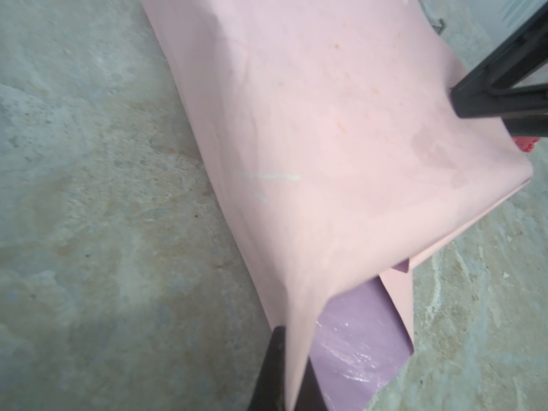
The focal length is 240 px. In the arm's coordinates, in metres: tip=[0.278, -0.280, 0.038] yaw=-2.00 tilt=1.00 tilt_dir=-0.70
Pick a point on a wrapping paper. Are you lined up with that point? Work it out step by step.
Wrapping paper: at (315, 69)
Spot straight below the gripper: (270, 334)
Gap right in the picture ~ -0.015 m (measured parallel to the ground, though from here the point appears right of the landing spot)
Gap up in the picture ~ 0.069 m
Picture right, in the arm's axes = (cos(yaw), sin(yaw)) = (cos(-2.00), sin(-2.00)) = (-0.416, -0.909)
Picture up, in the arm's axes = (-sin(yaw), cos(yaw)) = (0.909, -0.416)
Move = gap right * picture right + gap up * picture up = -0.015 * (-0.416, -0.909) + 0.069 * (0.909, -0.416) = (0.069, -0.015) m
Goal = tip + move = (0.278, -0.280) + (0.069, -0.015) = (0.347, -0.295) m
Length of the move = sqrt(0.069**2 + (-0.015)**2) = 0.071 m
Lined up (within 0.02 m)? 0.071 >= 0.02, so no
